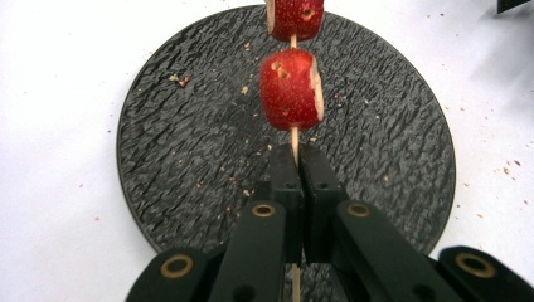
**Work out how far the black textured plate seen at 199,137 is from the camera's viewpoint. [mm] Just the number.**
172

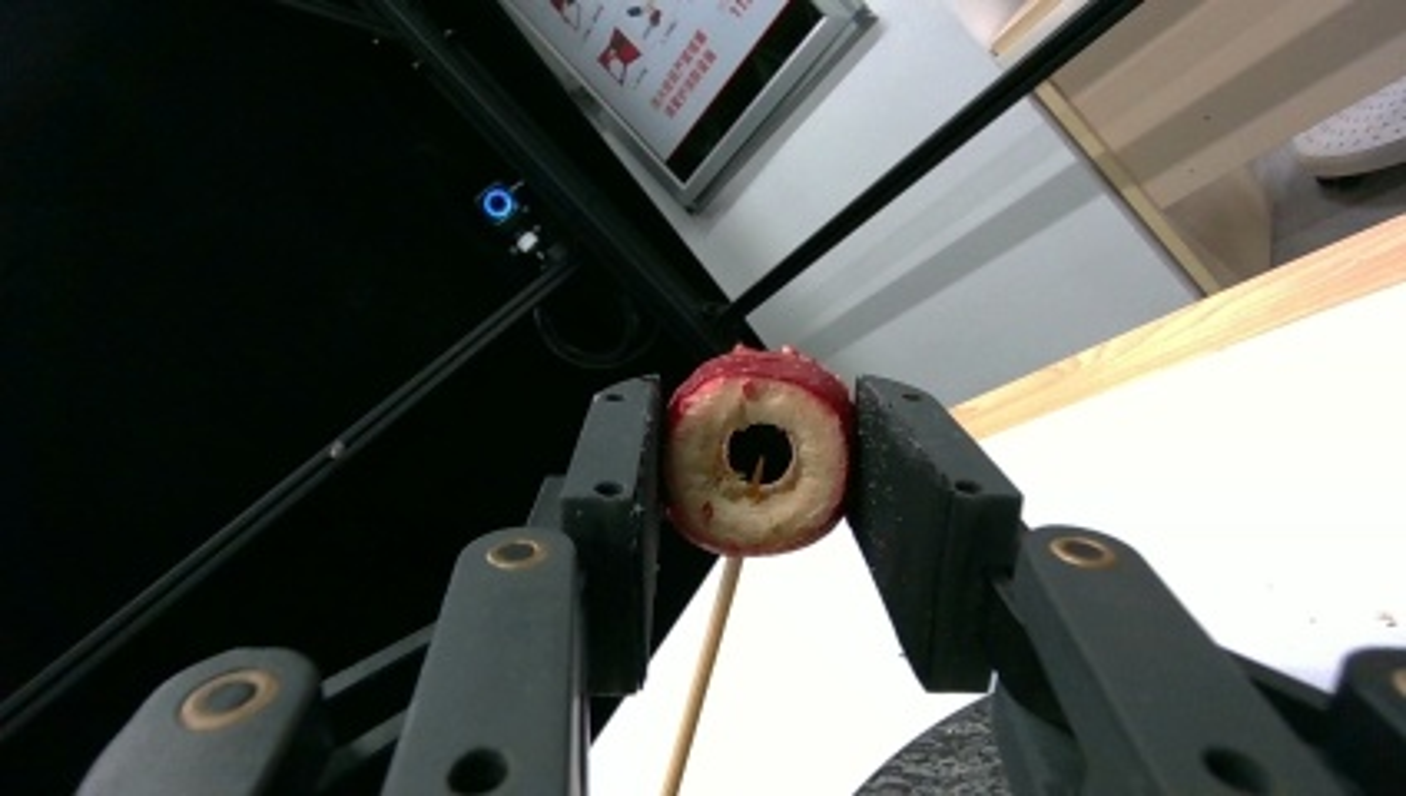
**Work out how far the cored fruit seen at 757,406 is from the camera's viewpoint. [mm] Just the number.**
103

